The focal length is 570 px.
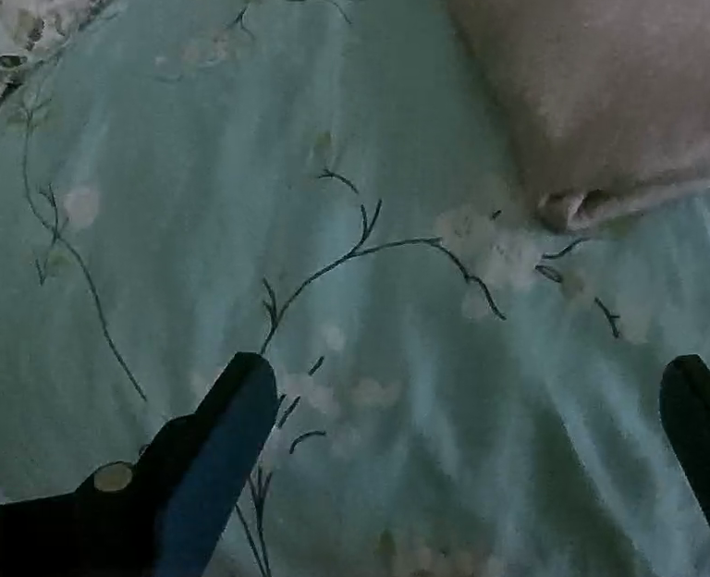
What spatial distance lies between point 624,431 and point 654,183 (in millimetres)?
92

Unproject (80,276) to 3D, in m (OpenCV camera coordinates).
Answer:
(-0.139, -0.001, 0.265)

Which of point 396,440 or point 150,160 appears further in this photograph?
point 150,160

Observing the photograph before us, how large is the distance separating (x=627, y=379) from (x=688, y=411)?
0.082 metres

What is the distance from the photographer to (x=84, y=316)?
250 millimetres

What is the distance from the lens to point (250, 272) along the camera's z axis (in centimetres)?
23.9

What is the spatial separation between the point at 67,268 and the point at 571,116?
251 mm

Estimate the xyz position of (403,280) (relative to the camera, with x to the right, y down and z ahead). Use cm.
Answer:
(1.8, -0.3, 21.7)

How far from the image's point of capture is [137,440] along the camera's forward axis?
0.210 metres

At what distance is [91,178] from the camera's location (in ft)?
1.010

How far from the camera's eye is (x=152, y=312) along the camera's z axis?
0.791ft

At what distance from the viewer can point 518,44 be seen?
0.758ft

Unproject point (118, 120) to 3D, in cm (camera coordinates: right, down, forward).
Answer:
(-15.6, -10.0, 33.6)

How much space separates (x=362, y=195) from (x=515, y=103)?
0.252 ft

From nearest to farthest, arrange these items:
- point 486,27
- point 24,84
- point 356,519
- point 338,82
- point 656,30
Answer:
1. point 356,519
2. point 656,30
3. point 486,27
4. point 338,82
5. point 24,84

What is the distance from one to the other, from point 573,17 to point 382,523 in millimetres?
224

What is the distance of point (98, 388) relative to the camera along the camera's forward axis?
0.226m

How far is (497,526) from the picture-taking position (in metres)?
0.169

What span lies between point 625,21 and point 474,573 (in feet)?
0.772

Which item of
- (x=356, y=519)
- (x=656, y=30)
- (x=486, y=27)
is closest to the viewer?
(x=356, y=519)

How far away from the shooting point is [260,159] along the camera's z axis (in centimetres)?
27.8

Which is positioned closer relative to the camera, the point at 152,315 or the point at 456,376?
the point at 456,376

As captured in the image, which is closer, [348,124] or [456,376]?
[456,376]
